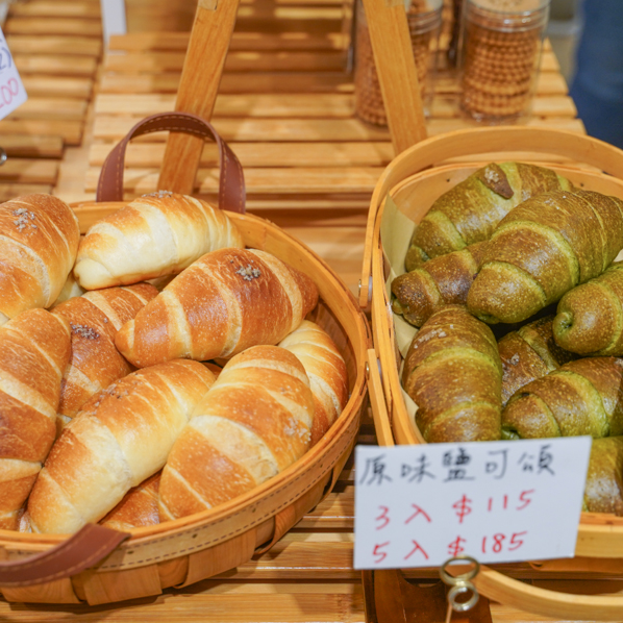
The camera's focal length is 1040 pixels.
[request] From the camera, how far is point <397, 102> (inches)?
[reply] 26.0
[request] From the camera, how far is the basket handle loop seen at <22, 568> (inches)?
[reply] 17.4
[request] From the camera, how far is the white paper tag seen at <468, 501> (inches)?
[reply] 17.2
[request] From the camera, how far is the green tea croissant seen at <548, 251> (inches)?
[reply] 20.8
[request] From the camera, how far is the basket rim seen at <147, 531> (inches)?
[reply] 18.5
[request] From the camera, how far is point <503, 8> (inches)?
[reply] 29.0
